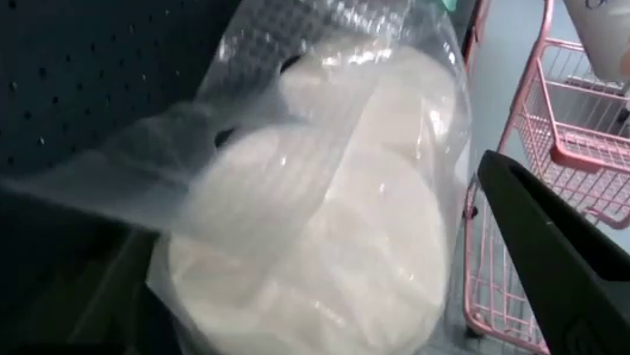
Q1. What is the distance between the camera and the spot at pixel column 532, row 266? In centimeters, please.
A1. 9.5 cm

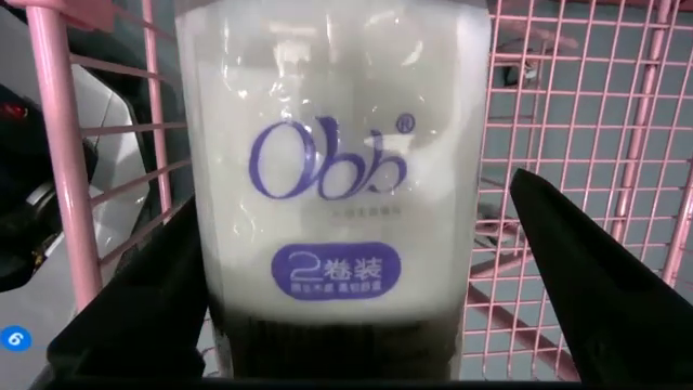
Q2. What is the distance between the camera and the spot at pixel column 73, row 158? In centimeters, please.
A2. 11.0 cm

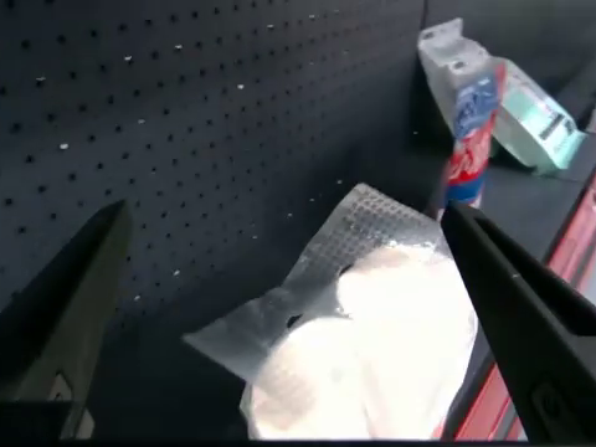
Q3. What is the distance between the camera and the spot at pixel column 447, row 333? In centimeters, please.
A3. 21.0 cm

